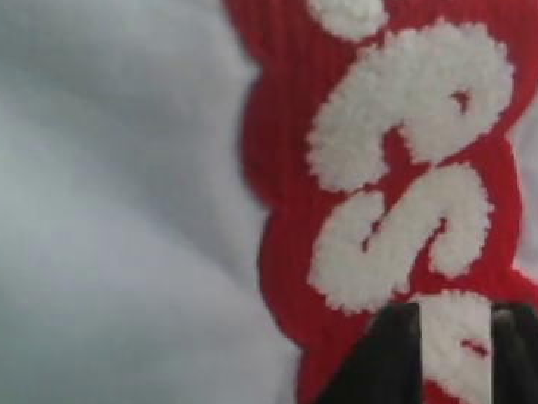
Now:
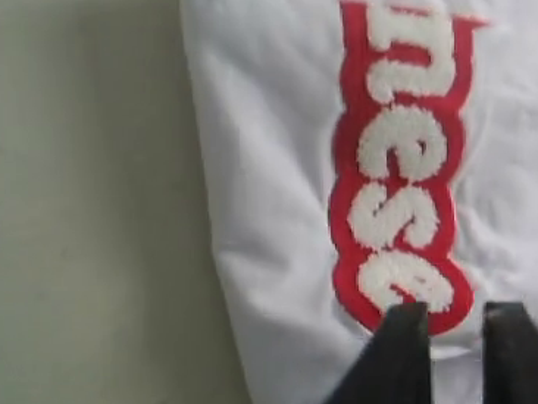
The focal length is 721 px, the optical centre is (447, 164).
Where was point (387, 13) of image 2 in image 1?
out of view
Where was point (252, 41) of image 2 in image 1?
out of view
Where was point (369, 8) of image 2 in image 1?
out of view
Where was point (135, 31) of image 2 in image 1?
out of view
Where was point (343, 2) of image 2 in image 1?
out of view
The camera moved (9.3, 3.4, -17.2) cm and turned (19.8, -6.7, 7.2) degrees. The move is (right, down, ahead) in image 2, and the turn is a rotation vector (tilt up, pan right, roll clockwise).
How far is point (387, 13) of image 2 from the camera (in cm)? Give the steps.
Match in image 1: out of view, so can't triangulate
Depth ≈ 34.6 cm
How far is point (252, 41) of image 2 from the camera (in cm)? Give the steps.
Match in image 1: out of view, so can't triangulate
Depth ≈ 31.7 cm
